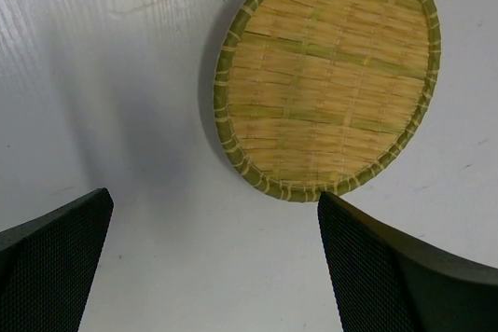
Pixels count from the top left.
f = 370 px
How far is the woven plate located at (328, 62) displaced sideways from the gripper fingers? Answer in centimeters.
Right 7.5 centimeters
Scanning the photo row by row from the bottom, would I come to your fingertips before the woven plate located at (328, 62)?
Yes
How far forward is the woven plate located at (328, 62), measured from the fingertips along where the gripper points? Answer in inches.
Roughly 5.1 inches
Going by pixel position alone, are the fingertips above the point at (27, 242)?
Yes
